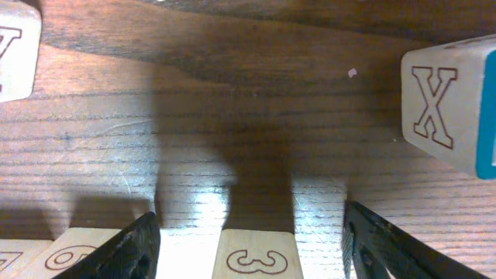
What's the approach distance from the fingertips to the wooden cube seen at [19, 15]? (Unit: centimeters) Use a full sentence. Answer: The remaining forward travel before the fingers are even with the wooden cube seen at [19, 15] is 0.8 centimeters.
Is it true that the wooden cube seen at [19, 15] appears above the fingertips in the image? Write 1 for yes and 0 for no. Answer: 1.
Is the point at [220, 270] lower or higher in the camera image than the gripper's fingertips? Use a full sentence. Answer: The point at [220, 270] is lower in the camera image.
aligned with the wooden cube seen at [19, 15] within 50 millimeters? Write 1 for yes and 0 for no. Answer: 0
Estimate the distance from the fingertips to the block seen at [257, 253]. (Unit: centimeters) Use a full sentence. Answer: The distance separating the block seen at [257, 253] from the fingertips is 1.0 centimeters.
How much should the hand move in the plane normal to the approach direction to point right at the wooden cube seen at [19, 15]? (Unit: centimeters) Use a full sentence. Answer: The sideways and vertical offset from the gripper's axis to the wooden cube seen at [19, 15] is 6.5 centimeters to the left and 7.3 centimeters up.
